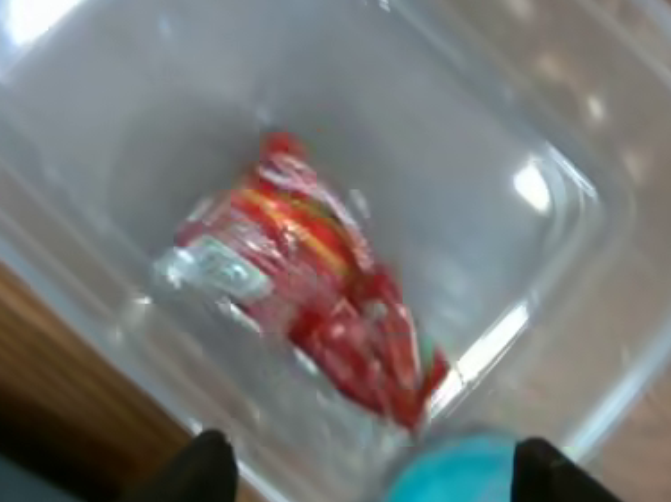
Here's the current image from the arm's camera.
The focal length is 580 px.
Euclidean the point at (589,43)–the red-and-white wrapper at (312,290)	0.183 m
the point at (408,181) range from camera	0.267 m
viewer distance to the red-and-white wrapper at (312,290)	0.225 m
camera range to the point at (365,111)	0.270 m
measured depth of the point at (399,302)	0.239 m
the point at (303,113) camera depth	0.270 m
